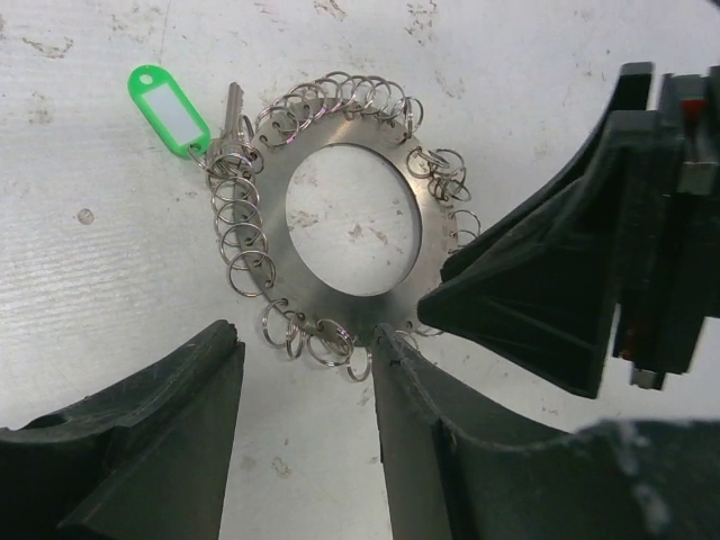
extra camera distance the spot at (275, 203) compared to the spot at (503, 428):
0.177 metres.
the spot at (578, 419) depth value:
0.341 metres.
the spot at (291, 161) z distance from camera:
0.257 metres.
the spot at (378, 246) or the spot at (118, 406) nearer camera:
The spot at (118, 406).
